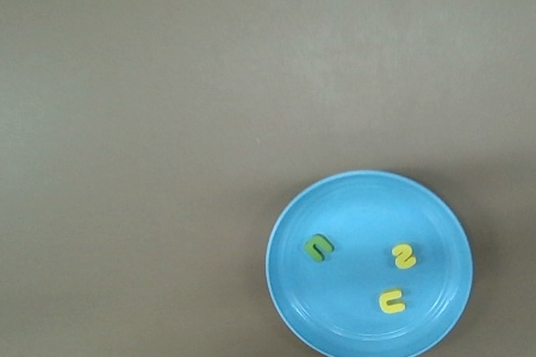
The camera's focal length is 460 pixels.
Give your best guess for how wide the blue plate is. -> roughly 197 millimeters
Find the depth of the blue plate. -> roughly 449 millimeters
